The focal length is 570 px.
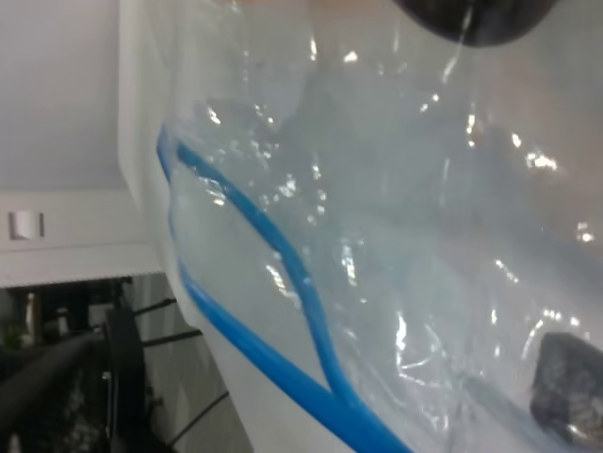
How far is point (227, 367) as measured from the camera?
42.5 centimetres

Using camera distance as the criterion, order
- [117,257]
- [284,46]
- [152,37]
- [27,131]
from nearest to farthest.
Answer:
[284,46], [152,37], [27,131], [117,257]

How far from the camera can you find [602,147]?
0.143 metres

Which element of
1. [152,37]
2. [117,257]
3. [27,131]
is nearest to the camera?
[152,37]

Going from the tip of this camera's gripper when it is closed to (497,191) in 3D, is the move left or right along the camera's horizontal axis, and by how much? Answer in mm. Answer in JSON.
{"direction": "right", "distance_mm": 56}

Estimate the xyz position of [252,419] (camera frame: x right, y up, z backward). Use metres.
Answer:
(-0.032, -0.127, -0.383)

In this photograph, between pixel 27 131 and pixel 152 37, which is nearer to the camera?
pixel 152 37

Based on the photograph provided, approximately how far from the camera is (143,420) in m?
0.618

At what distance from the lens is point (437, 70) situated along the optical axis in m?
0.198

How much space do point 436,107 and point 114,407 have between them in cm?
51.1

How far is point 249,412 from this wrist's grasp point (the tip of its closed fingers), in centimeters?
28.4

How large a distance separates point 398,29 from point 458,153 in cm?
5.7

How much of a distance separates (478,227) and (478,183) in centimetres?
1.4

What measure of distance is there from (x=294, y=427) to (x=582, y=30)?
0.813ft

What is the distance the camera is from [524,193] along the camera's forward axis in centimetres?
16.7

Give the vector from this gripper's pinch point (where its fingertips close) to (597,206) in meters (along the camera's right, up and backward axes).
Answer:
(0.071, 0.037, -0.026)

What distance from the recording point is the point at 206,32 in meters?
0.424

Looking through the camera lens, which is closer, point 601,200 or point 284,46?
point 601,200

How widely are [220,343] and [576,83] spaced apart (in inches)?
13.36

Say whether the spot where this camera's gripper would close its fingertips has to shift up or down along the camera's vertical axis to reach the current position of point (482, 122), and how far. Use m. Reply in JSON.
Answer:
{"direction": "up", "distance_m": 0.065}

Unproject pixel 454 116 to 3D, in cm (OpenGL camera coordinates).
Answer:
(5.2, 3.8, -19.3)

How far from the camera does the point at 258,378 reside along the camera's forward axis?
367mm

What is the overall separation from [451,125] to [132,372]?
1.559 ft

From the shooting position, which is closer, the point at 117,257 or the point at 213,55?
the point at 213,55

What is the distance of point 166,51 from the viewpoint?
53.9 cm

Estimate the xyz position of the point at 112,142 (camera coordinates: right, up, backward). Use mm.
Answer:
(-315, 147, -963)

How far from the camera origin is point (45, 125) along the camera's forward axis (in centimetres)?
91.1
